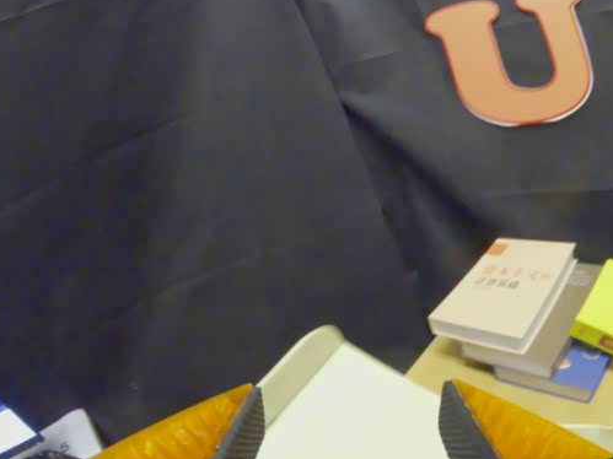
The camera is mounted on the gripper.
Q1. Which one is deeper in the image, the point at (371, 279) or the point at (609, 239)?
A1. point at (371, 279)

Q2. Could you tell me how far apart the point at (54, 168) and the point at (219, 172) really are in m? Digits only.
A2. 0.341

Q3. Which of the point at (54, 168) and the point at (219, 172) is at the front, depth-wise?
A3. point at (54, 168)

Q4. At what distance from the camera does the point at (434, 354) appear in m? Digits only.
A4. 0.660

Q5. depth check: the point at (107, 227) beyond the point at (241, 260)?
A5. No.

